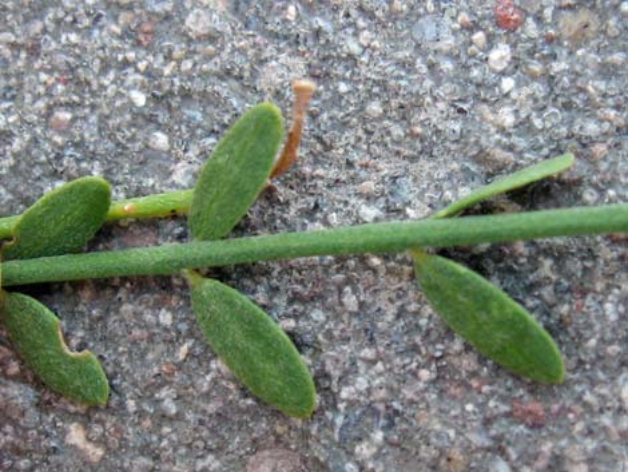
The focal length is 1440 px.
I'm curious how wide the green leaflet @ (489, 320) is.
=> 0.4 centimetres
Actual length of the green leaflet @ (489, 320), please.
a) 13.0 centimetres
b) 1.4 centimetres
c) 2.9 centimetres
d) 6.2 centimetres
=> b) 1.4 centimetres
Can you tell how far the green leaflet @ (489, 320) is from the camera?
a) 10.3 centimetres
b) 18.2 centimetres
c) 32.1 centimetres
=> a) 10.3 centimetres
